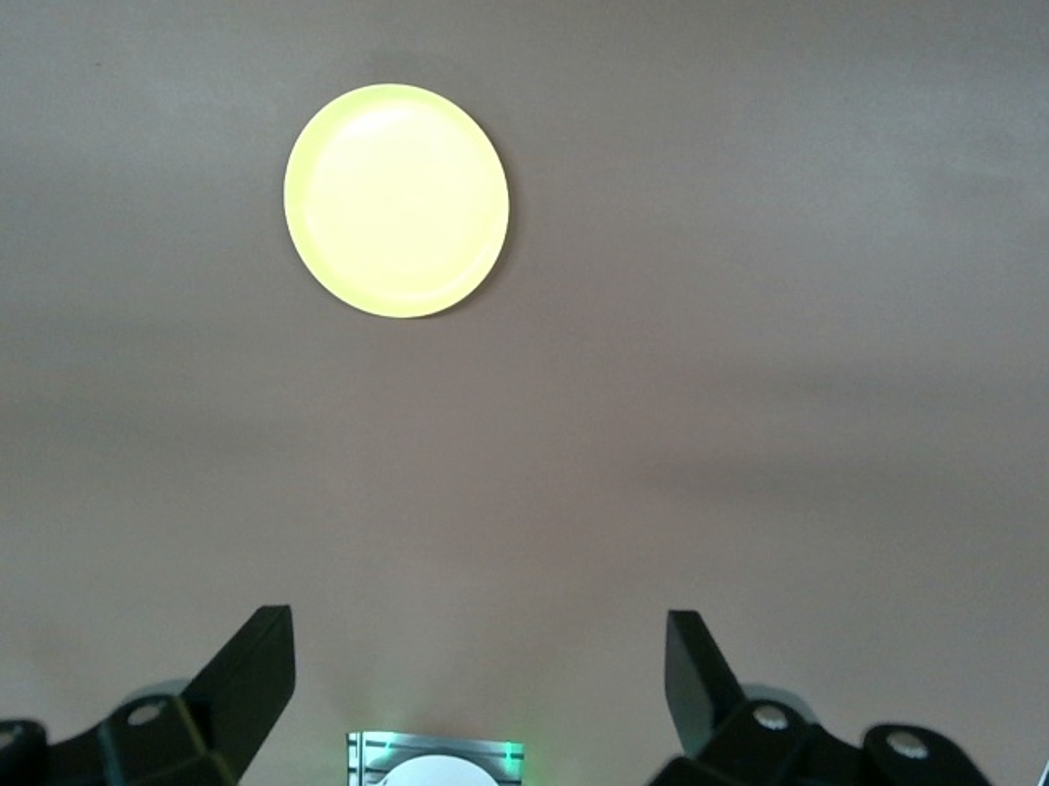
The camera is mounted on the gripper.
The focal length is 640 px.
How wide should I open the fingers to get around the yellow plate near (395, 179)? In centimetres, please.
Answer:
18.4 centimetres.
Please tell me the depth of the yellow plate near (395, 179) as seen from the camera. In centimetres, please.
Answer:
52.6 centimetres.
